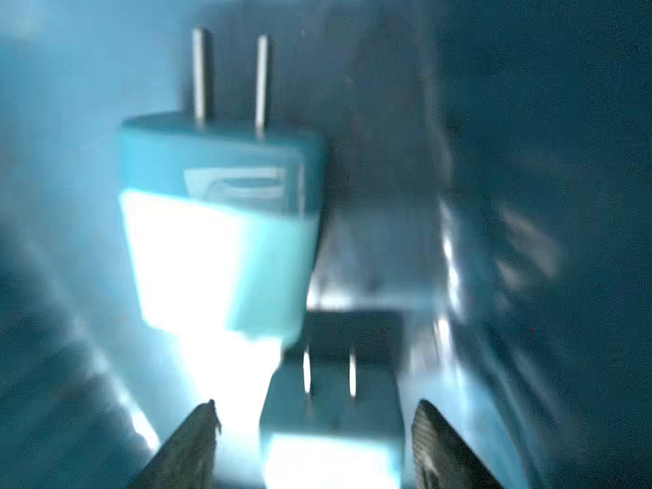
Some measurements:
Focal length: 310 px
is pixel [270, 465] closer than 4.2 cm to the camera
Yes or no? no
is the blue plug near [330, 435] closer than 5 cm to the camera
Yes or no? no
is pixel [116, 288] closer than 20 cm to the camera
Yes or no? yes
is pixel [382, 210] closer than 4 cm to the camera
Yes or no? no
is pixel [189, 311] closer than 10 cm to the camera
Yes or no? yes
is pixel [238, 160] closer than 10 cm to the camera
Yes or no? yes
